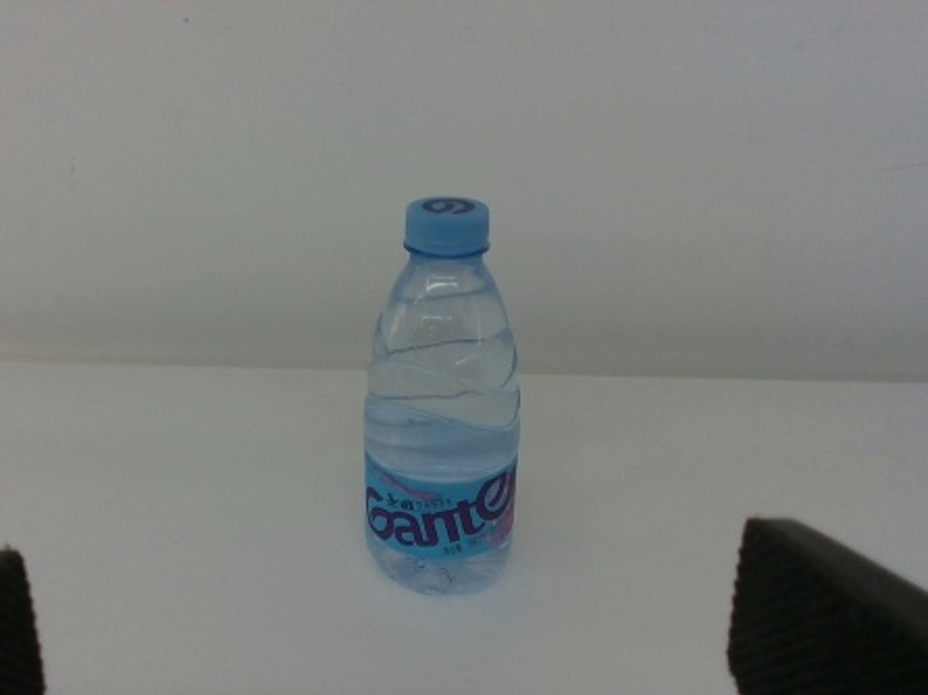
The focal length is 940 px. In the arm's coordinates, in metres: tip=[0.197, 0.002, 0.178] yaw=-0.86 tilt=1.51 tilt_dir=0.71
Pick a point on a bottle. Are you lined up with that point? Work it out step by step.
Bottle: at (448, 396)
Where the gripper would land if it went straight down: below the image
Gap right in the image ≈ 0.032 m
Gap up in the image ≈ 0.222 m
Image right, in the arm's axes = (cos(yaw), sin(yaw)) = (cos(-0.86), sin(-0.86)) = (0.652, -0.758)
Image up, in the arm's axes = (-sin(yaw), cos(yaw)) = (0.758, 0.652)
Move = gap right × image right + gap up × image up = 0.032 × (0.652, -0.758) + 0.222 × (0.758, 0.652) = (0.189, 0.120) m
Goal = tip + move = (0.197, 0.002) + (0.189, 0.120) = (0.386, 0.122) m
Length of the move = √(0.189² + 0.120²) = 0.224 m
Lined up (within 0.02 m)? 0.224 ≥ 0.02, so no
